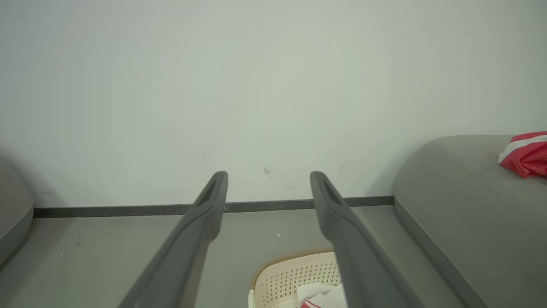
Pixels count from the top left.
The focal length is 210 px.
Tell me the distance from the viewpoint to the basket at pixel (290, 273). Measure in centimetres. 47.0
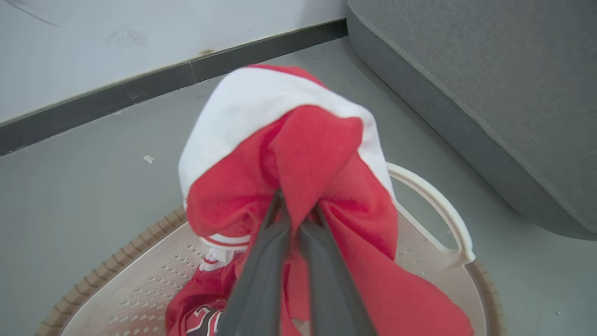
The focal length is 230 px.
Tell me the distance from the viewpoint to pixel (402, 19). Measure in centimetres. 32.4
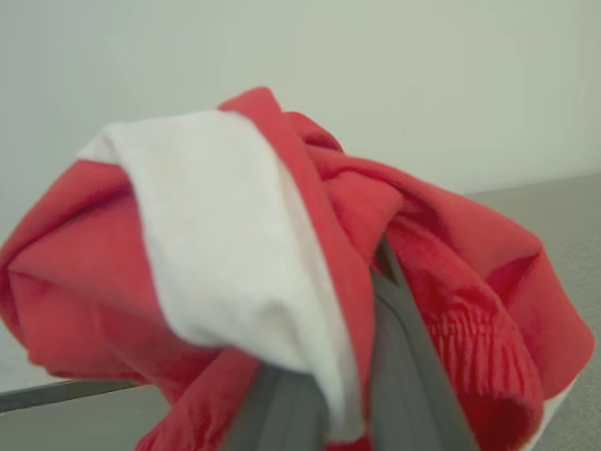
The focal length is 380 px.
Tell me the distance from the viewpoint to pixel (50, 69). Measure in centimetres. 39.3
